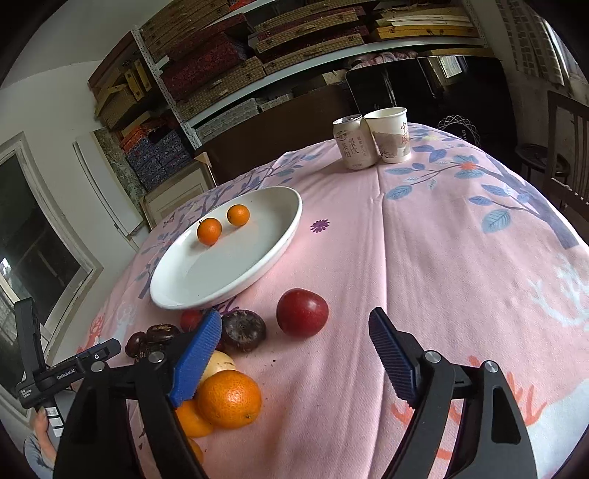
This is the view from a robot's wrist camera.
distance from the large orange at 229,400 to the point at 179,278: 25.7 cm.
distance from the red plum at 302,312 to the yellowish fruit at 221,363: 7.9 cm.
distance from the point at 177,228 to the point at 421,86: 252.3 cm.
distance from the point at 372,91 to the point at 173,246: 102.3 cm.
